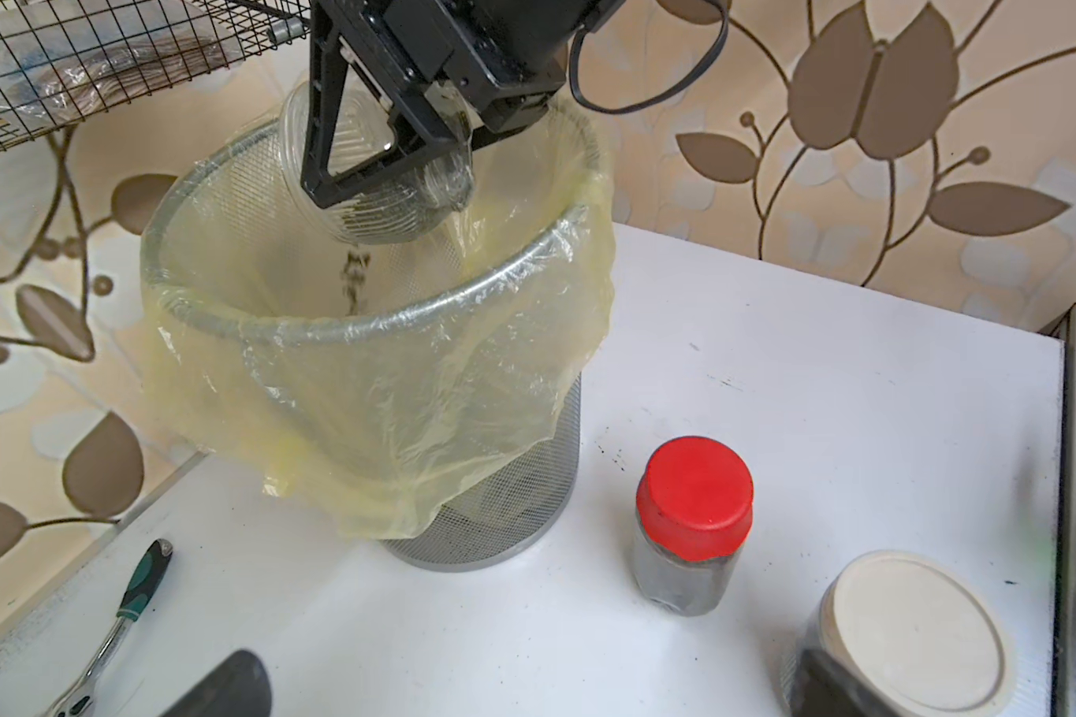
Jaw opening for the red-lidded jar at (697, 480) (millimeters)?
66 mm
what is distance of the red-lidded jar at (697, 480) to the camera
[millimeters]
323 mm
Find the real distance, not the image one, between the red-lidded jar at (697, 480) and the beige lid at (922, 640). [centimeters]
12.7 cm
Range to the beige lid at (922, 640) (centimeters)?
25.9 cm
